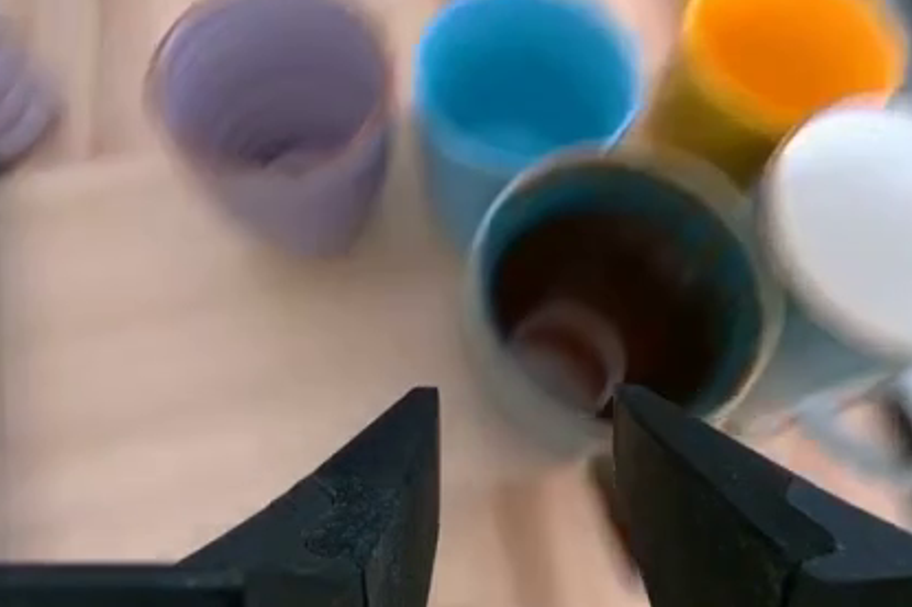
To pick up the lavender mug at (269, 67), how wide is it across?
9.2 centimetres
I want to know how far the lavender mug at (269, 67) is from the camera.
29.5 centimetres
